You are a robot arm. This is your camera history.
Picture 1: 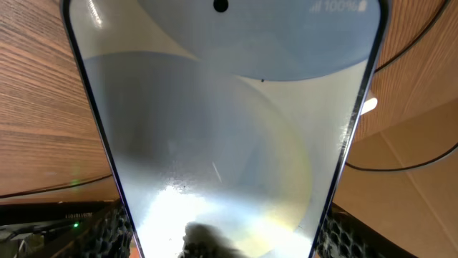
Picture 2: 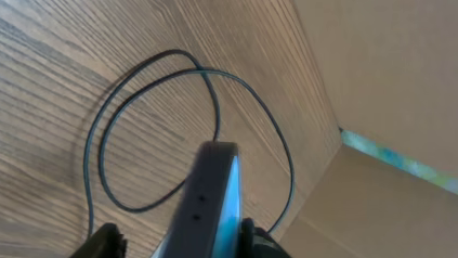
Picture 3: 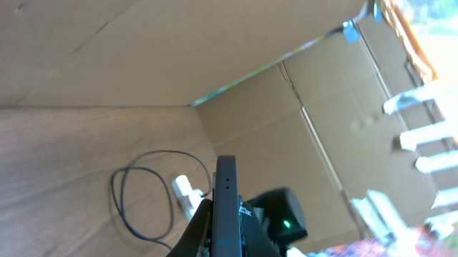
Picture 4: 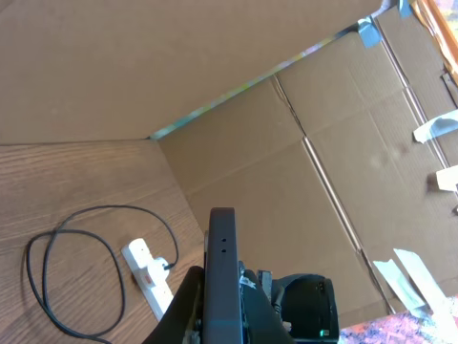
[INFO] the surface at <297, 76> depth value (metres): 0.93
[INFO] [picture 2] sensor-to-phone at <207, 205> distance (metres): 0.07
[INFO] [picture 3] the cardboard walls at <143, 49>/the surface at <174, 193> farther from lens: surface at <174, 193>
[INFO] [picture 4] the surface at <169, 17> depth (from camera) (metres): 0.42
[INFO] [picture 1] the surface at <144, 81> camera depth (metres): 0.06
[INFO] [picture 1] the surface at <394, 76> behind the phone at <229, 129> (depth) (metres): 0.28
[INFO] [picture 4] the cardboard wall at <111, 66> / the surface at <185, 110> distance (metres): 0.44
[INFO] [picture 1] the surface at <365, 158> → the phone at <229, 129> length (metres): 0.73
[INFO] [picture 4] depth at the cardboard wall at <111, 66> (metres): 0.47
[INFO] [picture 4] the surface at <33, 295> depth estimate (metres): 0.46
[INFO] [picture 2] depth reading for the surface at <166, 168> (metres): 0.46
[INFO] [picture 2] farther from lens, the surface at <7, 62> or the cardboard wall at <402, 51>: cardboard wall at <402, 51>
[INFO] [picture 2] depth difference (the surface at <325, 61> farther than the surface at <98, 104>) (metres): 0.28
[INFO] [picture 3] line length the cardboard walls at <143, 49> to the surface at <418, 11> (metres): 0.96
